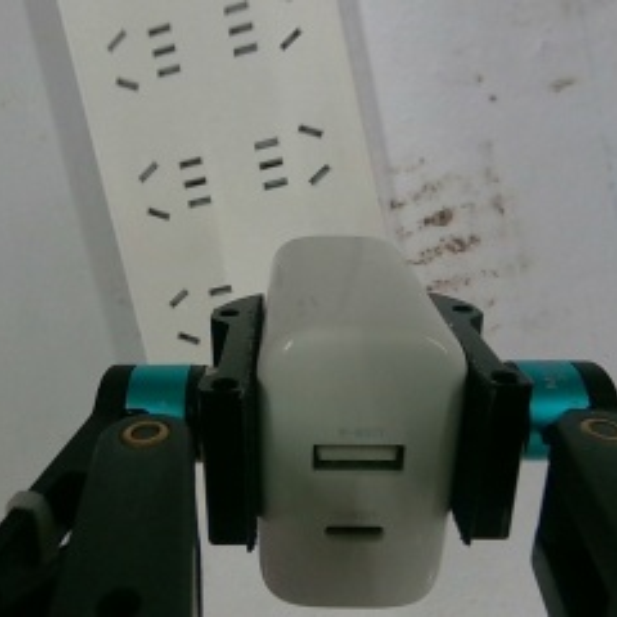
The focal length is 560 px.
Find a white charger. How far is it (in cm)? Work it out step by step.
Position in the image: (361, 425)
Endpoints: (259, 421), (457, 424)
Apparent span = √((457 − 259)² + (424 − 421)²) = 198 px
Actual span ≈ 2.9 cm
Distance = focal length × actual span ÷ apparent span = 560 × 2.9 ÷ 198 = 8.2 cm
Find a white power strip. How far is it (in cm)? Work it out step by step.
Position in the image: (214, 155)
Endpoints: (104, 188), (364, 125)
Apparent span = √((364 − 104)² + (188 − 125)²) = 268 px
Actual span ≈ 8.6 cm
Distance = focal length × actual span ÷ apparent span = 560 × 8.6 ÷ 268 = 18.0 cm
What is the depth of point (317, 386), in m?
0.078
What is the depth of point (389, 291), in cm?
8.9
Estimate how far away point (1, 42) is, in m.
0.209
